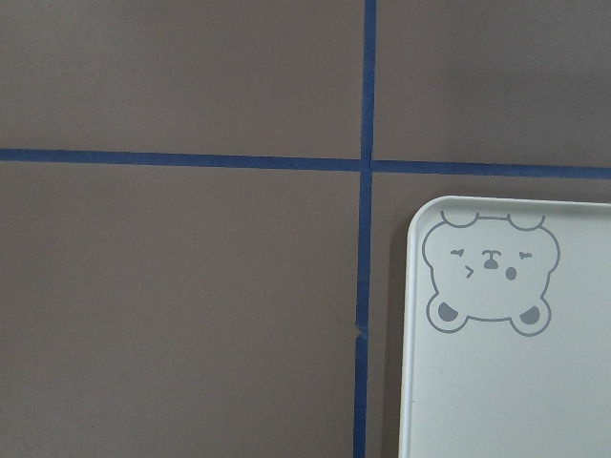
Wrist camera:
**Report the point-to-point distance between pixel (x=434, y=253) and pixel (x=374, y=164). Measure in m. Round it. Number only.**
0.09

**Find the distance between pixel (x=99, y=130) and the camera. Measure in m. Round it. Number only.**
0.36

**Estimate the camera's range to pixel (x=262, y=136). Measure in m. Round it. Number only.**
0.36

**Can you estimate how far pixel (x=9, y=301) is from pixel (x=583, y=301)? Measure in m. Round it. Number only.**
0.47

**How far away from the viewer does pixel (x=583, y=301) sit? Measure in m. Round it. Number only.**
0.36

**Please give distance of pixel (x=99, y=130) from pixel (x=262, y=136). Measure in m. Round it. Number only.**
0.13

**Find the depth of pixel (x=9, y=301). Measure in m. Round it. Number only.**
0.36

